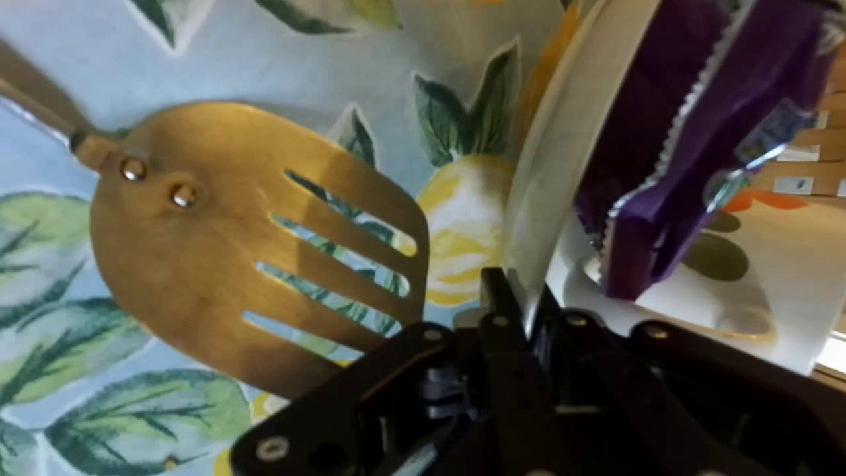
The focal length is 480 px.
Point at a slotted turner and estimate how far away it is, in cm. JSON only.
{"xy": [195, 194], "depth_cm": 11.9}
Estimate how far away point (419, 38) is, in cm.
15.7
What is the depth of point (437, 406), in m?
0.123
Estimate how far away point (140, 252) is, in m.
0.116
